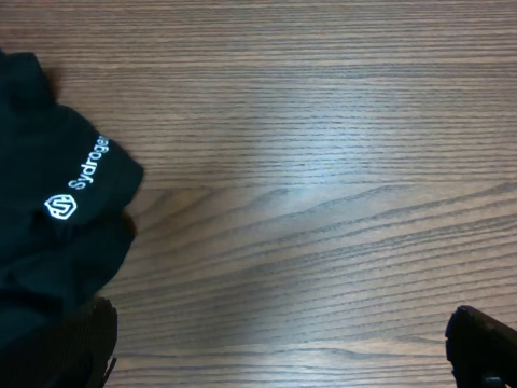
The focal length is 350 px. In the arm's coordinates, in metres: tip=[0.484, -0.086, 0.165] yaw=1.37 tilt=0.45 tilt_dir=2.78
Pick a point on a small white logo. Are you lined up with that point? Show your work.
Small white logo: pixel (61, 205)
Where the gripper would land: (265, 236)
Error right in the image ≈ -0.126 m
Error up in the image ≈ 0.024 m
Image right, in the arm's axes = (cos(yaw), sin(yaw)) = (cos(1.37), sin(1.37)) = (0.199, 0.980)
Image up, in the arm's axes = (-sin(yaw), cos(yaw)) = (-0.980, 0.199)
Move = error right × image right + error up × image up = -0.126 × (0.199, 0.980) + 0.024 × (-0.980, 0.199) = (-0.049, -0.119) m
Goal = tip + move = (0.484, -0.086) + (-0.049, -0.119) = (0.435, -0.205) m
Distance to move = √((-0.049)² + (-0.119)²) = 0.129 m
Lined up (within 0.02 m)? 0.129 ≥ 0.02, so no
